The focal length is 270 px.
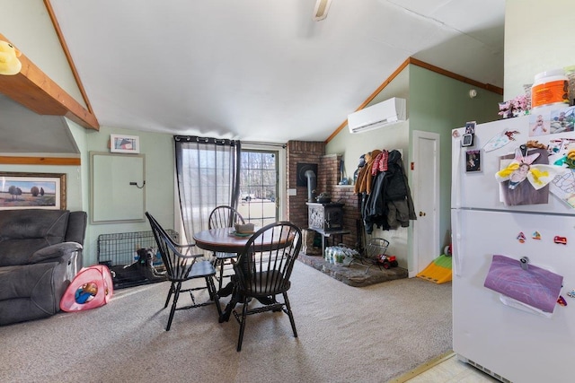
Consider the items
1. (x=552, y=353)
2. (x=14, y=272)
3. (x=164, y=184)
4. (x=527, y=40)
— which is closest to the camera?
(x=552, y=353)

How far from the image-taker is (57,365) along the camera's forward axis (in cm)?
188

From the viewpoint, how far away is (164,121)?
3828 mm

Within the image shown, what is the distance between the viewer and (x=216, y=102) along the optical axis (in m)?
3.59

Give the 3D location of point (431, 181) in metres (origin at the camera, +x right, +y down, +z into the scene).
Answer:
(2.06, -0.14, 3.81)

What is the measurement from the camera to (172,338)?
2.18 metres

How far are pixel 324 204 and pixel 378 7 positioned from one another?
2.60m

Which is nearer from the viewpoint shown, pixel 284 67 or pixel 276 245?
pixel 276 245

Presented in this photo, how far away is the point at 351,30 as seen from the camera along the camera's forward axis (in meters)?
2.81

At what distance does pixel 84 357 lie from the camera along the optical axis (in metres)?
1.96

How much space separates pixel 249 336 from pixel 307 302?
85cm

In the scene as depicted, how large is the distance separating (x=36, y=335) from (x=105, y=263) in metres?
1.51

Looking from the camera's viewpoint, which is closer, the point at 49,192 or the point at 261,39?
the point at 261,39

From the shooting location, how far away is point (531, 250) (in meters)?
1.50

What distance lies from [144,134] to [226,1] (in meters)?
2.49

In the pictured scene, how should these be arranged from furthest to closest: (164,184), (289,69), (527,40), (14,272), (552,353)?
(164,184)
(289,69)
(14,272)
(527,40)
(552,353)

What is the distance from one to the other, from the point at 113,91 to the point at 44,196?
5.41 feet

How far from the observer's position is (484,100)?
4.16 meters

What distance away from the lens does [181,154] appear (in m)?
4.17

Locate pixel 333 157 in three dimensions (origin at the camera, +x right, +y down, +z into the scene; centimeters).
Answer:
(84, -62, 484)

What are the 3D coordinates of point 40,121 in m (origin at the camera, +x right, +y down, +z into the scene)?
(-2.88, -0.82, 3.12)

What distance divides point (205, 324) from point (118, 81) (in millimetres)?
2782

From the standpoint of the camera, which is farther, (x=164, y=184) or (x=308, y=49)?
(x=164, y=184)
